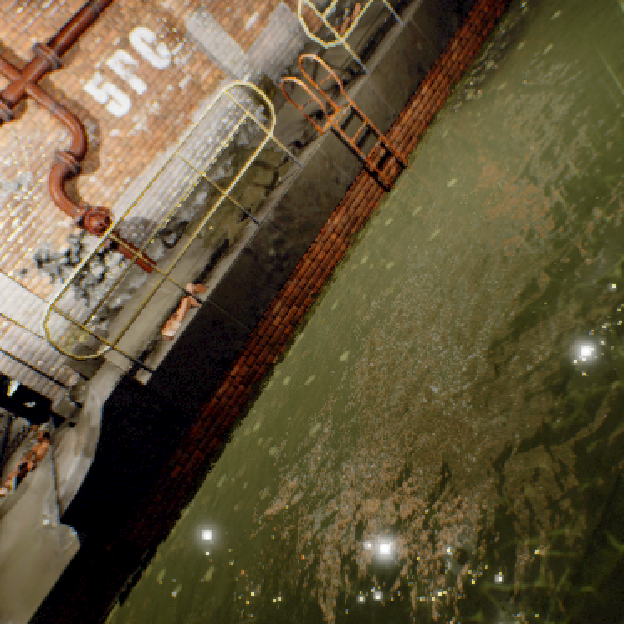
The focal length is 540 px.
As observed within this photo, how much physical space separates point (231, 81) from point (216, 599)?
7856mm

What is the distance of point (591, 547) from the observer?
251 inches

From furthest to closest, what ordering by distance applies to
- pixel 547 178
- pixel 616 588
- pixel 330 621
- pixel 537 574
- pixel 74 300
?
pixel 547 178 → pixel 74 300 → pixel 330 621 → pixel 537 574 → pixel 616 588

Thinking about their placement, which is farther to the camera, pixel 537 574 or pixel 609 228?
pixel 609 228

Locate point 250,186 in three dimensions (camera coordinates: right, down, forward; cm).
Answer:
(-85, -177, 779)

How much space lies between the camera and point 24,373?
25.7 ft

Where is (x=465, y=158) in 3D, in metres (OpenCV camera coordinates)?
(2.46, -2.42, 8.45)

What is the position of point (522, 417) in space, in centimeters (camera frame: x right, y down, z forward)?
(324, 162, 793)

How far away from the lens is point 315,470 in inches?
288

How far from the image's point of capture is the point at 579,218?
9.37 metres

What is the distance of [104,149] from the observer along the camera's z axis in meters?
8.25

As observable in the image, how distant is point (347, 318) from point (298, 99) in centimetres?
402

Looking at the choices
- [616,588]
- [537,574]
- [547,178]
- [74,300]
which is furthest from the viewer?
[547,178]

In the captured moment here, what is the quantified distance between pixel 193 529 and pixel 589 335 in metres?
6.41

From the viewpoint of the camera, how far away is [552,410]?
7.72m

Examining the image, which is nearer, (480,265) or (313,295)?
(313,295)

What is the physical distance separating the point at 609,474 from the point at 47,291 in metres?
8.12

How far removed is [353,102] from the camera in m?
7.46

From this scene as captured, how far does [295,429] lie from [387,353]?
1.77m

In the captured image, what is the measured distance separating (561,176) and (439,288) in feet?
11.3

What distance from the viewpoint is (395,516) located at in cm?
794

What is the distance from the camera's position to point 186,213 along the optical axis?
8684mm
